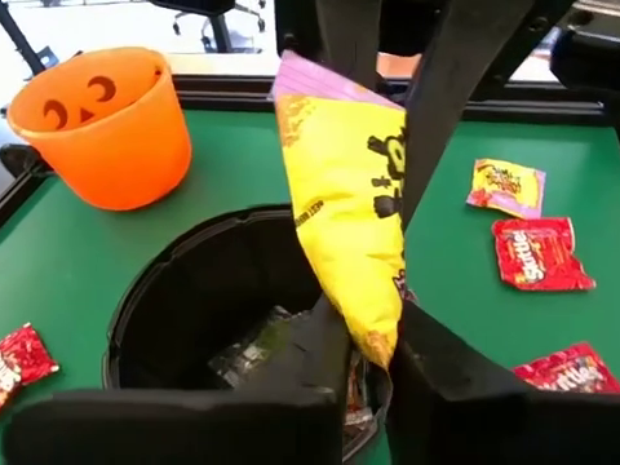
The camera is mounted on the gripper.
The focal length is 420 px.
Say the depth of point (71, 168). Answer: That's 428mm.
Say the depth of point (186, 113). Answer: That's 632mm.
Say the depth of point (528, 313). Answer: That's 357mm.
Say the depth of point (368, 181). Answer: That's 88mm.
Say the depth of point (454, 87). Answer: That's 103mm.
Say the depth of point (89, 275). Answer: That's 444mm.
